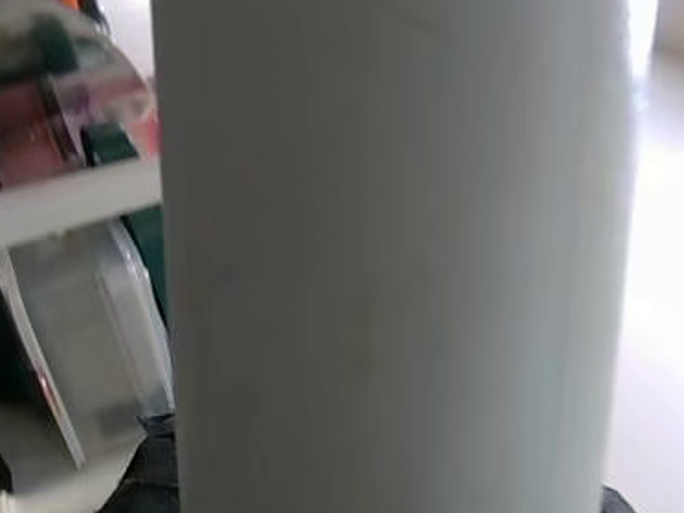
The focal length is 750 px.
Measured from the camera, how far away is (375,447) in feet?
0.169

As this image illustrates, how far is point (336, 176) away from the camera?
5.0 centimetres

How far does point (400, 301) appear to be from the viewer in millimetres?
51

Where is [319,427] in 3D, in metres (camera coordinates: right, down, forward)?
(-0.002, 0.012, 0.051)

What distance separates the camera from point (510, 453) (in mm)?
54

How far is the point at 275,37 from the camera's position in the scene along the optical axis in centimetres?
4.9

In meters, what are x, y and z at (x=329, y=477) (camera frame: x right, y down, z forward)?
(-0.001, 0.016, 0.052)

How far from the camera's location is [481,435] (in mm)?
53

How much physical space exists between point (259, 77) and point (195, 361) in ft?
0.069

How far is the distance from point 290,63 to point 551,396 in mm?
30

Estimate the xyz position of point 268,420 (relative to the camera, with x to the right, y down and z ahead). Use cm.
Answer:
(-0.5, 1.2, 5.2)

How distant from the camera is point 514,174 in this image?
0.052 m

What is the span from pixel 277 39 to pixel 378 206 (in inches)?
0.50

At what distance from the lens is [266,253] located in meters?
0.051

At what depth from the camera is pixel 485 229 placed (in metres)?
0.051
